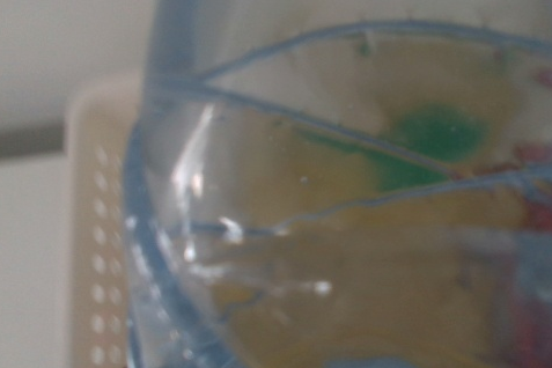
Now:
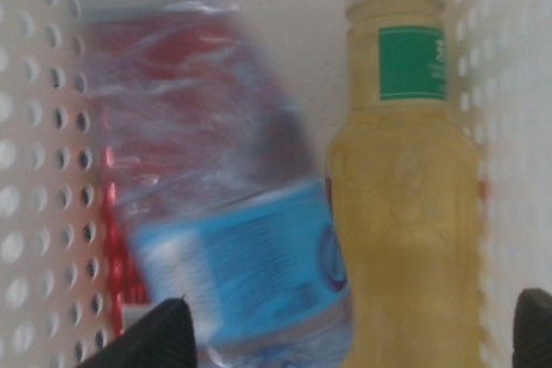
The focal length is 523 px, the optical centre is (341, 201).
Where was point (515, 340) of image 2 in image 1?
on the gripper
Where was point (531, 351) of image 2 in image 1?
on the gripper
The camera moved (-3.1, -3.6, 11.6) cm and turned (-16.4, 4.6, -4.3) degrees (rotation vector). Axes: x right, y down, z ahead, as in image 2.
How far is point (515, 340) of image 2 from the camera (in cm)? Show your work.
In image 1: it moves with the camera, so can't triangulate
Estimated depth ≈ 11.7 cm
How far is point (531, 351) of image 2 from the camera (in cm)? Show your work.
In image 1: it moves with the camera, so can't triangulate
Estimated depth ≈ 10.8 cm
